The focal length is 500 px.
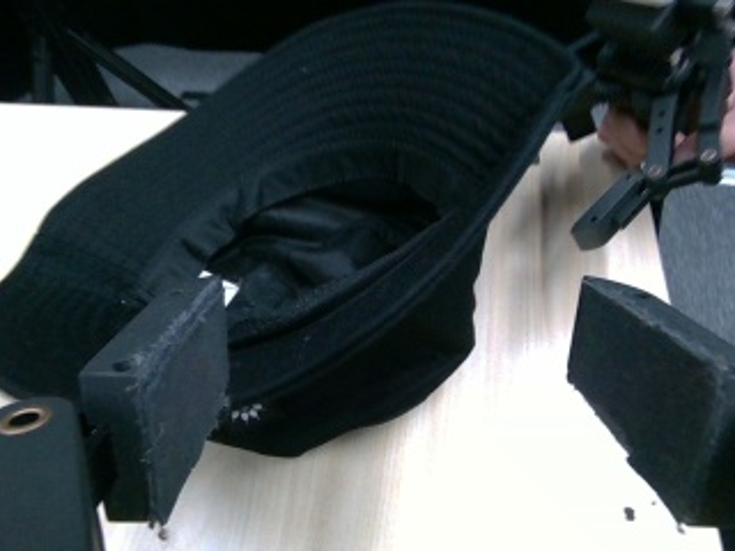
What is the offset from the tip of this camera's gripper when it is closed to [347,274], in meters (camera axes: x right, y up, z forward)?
(-0.018, 0.008, 0.166)

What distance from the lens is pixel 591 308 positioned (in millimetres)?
94

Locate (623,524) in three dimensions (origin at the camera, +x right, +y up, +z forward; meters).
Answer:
(0.119, -0.116, 0.234)

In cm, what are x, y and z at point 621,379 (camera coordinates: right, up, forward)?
(4.4, -1.8, 8.6)

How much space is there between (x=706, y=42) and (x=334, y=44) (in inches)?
7.71

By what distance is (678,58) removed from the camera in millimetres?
249

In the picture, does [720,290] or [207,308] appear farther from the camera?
[720,290]

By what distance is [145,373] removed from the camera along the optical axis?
0.217 feet

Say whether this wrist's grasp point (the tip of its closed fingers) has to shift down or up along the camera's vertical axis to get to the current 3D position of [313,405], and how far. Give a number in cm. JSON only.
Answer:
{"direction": "down", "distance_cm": 5.6}

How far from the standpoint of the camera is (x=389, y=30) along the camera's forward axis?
0.286 m

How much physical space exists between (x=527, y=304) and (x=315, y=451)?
151mm

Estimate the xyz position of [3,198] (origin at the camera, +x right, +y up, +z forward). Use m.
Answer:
(-0.290, 0.061, 0.387)

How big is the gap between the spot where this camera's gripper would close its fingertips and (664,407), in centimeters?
5.5

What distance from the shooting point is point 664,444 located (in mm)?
77

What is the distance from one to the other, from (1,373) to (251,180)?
7.24 inches

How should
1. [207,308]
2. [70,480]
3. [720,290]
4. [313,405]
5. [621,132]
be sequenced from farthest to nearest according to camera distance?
[720,290]
[621,132]
[313,405]
[207,308]
[70,480]

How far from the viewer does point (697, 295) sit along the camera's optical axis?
107.2 cm

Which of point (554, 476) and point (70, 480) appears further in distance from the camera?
point (554, 476)

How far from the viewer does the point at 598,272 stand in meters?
0.316

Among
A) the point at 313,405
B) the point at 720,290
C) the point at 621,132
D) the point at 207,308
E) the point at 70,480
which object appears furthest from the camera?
the point at 720,290

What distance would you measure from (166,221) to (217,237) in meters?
0.033

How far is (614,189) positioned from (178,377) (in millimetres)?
241

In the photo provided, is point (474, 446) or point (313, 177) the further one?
point (313, 177)

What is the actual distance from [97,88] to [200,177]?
3.441 feet

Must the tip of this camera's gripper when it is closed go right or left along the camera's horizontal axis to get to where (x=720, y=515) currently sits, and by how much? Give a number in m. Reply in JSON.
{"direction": "right", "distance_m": 0.044}

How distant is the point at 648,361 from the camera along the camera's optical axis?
0.080 metres

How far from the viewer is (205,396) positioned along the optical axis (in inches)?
3.38
